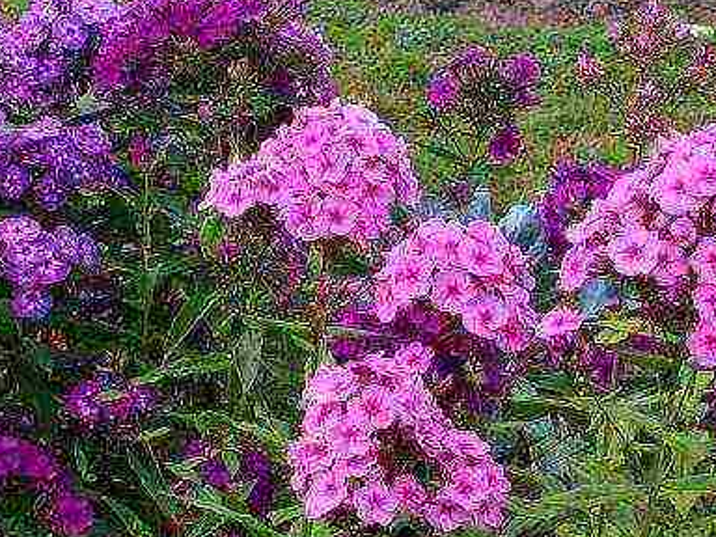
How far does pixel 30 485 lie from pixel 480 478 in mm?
912

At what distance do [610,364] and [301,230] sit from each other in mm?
653

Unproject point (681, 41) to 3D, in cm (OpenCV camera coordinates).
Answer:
(78, -55, 394)

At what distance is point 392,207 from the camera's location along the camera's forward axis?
2.86 m

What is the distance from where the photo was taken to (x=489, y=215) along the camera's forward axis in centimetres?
379

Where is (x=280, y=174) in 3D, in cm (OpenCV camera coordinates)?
(-11, -14, 234)

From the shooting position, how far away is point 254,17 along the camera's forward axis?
9.33 ft

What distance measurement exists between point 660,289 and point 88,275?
1.08 metres

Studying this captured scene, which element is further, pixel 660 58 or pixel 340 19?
pixel 340 19

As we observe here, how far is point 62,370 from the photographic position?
279 centimetres

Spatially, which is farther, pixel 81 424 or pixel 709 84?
pixel 709 84

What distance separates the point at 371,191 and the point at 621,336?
413 mm

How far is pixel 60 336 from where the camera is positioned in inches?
112

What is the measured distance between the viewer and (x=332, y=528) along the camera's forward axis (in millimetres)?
2249

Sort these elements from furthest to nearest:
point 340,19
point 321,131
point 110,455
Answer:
point 340,19
point 110,455
point 321,131

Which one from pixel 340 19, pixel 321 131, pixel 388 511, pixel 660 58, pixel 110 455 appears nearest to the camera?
pixel 388 511

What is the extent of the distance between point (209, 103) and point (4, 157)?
41 cm

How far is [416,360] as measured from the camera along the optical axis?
6.74 ft

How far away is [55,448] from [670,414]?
41.1 inches

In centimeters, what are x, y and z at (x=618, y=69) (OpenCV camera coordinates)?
(91, -70, 573)

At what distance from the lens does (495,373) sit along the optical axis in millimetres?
2150

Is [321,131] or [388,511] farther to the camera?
[321,131]

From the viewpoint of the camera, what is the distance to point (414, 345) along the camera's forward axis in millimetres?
2079
